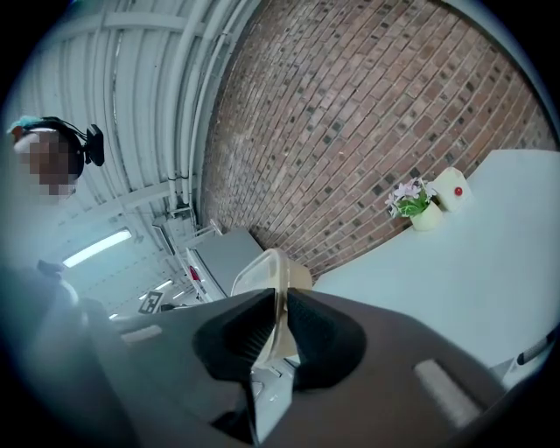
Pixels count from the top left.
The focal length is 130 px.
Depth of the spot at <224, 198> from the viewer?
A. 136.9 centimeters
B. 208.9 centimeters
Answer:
A. 136.9 centimeters
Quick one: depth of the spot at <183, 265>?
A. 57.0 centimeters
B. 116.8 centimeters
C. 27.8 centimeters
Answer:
B. 116.8 centimeters
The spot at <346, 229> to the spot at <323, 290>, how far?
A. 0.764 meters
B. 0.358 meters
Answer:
B. 0.358 meters
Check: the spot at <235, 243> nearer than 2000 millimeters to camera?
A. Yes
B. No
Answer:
A. Yes
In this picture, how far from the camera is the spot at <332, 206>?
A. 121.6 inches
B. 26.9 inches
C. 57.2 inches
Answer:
B. 26.9 inches
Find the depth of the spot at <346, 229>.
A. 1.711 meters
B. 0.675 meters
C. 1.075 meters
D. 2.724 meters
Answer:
B. 0.675 meters
